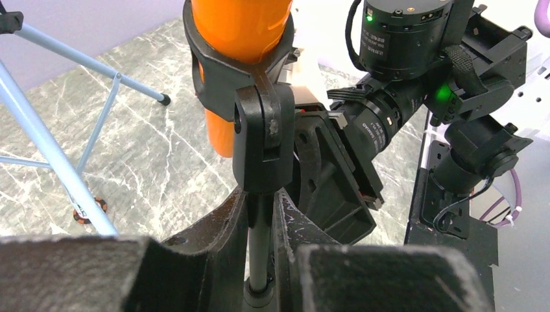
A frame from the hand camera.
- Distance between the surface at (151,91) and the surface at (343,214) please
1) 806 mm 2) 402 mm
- 2
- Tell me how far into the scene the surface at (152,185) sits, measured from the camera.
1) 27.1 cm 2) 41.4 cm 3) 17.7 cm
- 2
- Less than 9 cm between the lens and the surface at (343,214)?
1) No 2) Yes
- 1
